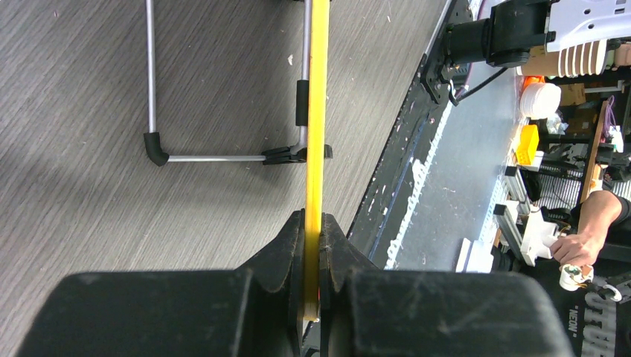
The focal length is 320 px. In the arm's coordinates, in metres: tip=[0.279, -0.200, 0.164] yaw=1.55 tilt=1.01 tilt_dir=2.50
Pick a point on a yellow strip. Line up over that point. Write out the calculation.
Yellow strip: at (321, 100)
Where the gripper would land: (184, 186)
Gap right in the picture ~ -0.020 m, after correcting for the viewing angle (in raw pixels, the point is right of the landing spot)
Gap up in the picture ~ 0.050 m
Picture right, in the arm's axes = (cos(yaw), sin(yaw)) = (cos(1.55), sin(1.55)) = (0.021, 1.000)
Picture up, in the arm's axes = (-sin(yaw), cos(yaw)) = (-1.000, 0.021)
Move = gap right * picture right + gap up * picture up = -0.020 * (0.021, 1.000) + 0.050 * (-1.000, 0.021) = (-0.050, -0.019) m
Target = tip + move = (0.279, -0.200) + (-0.050, -0.019) = (0.229, -0.219) m
Length of the move = sqrt((-0.050)**2 + (-0.019)**2) = 0.053 m
Lined up to begin with (within 0.02 m)? 0.053 >= 0.02, so no
